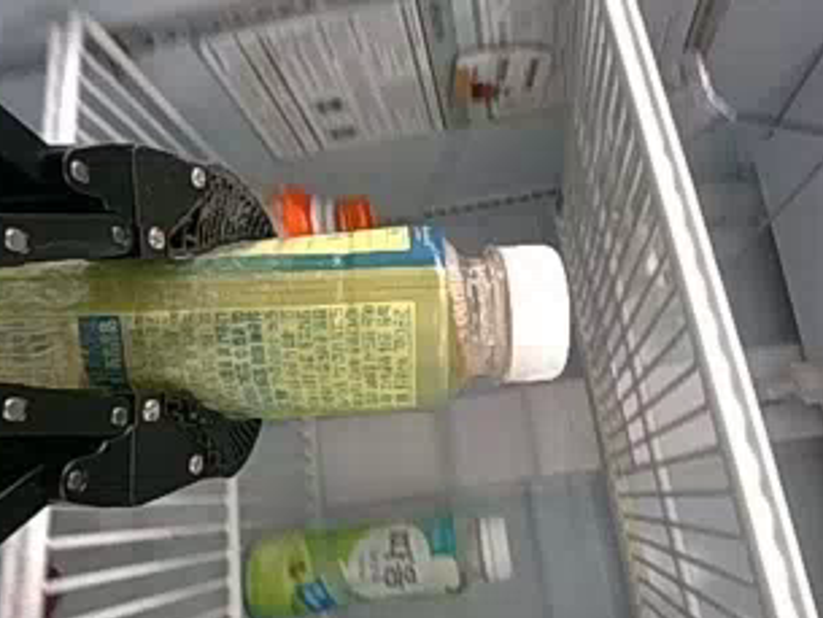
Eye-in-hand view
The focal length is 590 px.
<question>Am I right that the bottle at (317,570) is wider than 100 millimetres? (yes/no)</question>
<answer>no</answer>
